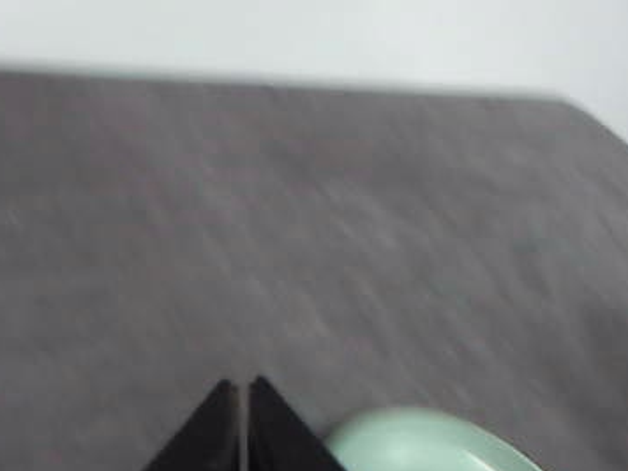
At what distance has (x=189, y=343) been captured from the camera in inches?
21.69

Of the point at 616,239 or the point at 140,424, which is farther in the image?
the point at 616,239

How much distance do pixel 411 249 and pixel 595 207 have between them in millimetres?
327

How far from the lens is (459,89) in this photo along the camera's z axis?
42.14 inches

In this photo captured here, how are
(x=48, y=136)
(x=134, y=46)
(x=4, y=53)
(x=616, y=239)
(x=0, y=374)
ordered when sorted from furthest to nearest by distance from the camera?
(x=616, y=239)
(x=134, y=46)
(x=4, y=53)
(x=48, y=136)
(x=0, y=374)

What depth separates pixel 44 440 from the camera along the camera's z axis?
449 millimetres

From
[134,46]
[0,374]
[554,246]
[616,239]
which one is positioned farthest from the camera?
[616,239]

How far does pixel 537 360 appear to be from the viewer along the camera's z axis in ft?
2.28

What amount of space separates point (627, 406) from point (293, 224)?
1.029 ft

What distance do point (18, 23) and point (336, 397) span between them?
0.44 m

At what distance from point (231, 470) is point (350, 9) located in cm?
83.6

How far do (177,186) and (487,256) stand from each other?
1.021 feet

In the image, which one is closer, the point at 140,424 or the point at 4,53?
the point at 140,424

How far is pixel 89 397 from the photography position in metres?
0.48

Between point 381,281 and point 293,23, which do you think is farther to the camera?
point 293,23

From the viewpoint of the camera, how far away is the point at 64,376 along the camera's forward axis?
1.599ft

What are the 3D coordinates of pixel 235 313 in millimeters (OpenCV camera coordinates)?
(-58, 58, 591)

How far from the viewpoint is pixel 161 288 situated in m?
0.58

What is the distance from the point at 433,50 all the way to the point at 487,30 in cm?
8.0

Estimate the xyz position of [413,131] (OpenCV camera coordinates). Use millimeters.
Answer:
(117, -123, 952)

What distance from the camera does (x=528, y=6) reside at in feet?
3.36

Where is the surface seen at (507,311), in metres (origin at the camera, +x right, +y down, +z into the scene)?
(0.171, 0.067, 0.735)

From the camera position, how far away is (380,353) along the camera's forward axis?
2.045ft
